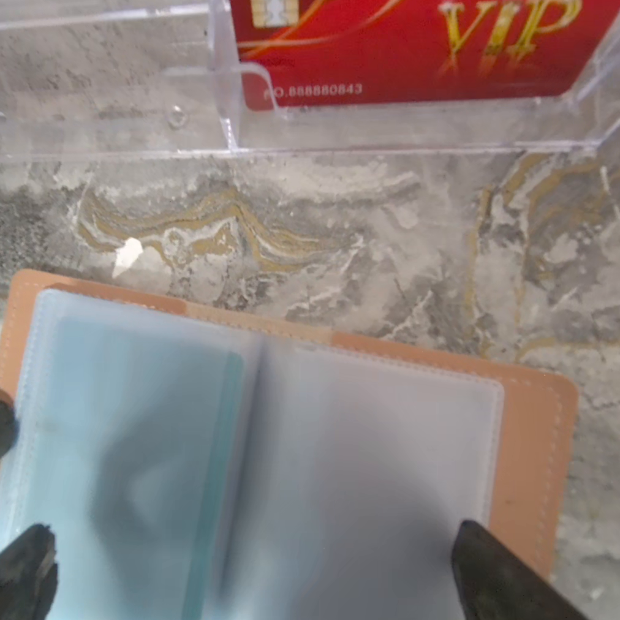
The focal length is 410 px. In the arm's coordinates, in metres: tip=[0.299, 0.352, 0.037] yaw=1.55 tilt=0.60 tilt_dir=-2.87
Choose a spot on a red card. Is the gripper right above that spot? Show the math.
Red card: at (359, 26)
Where the gripper would land: (256, 526)
Offset right in the picture ~ 0.028 m
Offset up in the picture ~ 0.115 m
Picture right, in the arm's axes = (cos(yaw), sin(yaw)) = (cos(1.55), sin(1.55)) = (0.021, 1.000)
Picture up, in the arm's axes = (-sin(yaw), cos(yaw)) = (-1.000, 0.021)
Move = offset right * picture right + offset up * picture up = 0.028 * (0.021, 1.000) + 0.115 * (-1.000, 0.021) = (-0.114, 0.030) m
Target = tip + move = (0.299, 0.352) + (-0.114, 0.030) = (0.185, 0.382) m
Length of the move = sqrt((-0.114)**2 + 0.030**2) = 0.118 m
Lined up (within 0.02 m)? 0.118 >= 0.02, so no
